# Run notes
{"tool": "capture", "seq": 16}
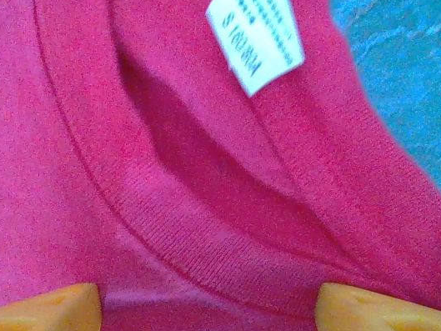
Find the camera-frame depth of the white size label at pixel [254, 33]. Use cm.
7.2 cm
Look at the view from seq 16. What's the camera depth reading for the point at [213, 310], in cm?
9.2 cm
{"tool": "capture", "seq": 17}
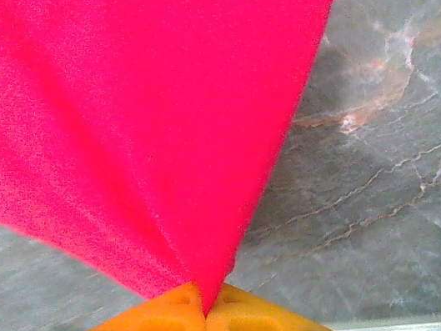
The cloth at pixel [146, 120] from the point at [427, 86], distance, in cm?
9.2 cm
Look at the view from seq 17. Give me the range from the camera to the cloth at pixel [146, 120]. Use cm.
11.8 cm
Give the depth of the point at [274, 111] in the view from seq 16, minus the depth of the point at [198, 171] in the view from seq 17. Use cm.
-3.5 cm
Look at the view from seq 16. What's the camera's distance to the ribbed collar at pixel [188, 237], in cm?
8.5 cm
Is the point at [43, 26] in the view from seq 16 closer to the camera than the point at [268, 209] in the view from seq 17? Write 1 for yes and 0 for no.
1
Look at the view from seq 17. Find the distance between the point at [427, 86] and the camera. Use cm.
10.2 cm
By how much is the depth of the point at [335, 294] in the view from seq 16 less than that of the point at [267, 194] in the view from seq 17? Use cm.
3.9 cm
